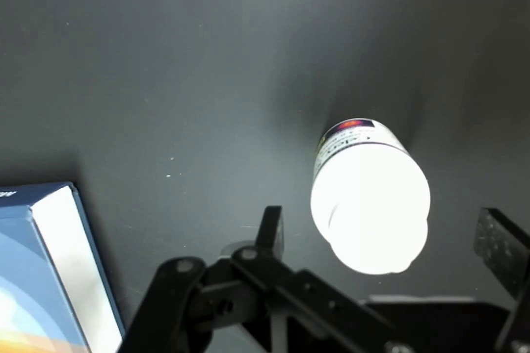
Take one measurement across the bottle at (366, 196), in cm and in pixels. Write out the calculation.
Actual size: about 5.2 cm
Edge pixels: (311, 191), (430, 202)
Size in the image = sqrt((430 - 311)^2 + (202 - 191)^2) = 120 px
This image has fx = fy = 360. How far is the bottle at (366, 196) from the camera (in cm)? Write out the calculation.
Depth = focal length * actual size / size in the image = 360 * 5.2 / 120 = 15.6 cm
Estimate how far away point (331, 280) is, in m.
0.27
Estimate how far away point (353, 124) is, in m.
0.21
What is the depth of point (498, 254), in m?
0.14
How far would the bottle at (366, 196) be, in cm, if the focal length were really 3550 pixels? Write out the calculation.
Depth = focal length * actual size / size in the image = 3550 * 5.2 / 120 = 153.8 cm
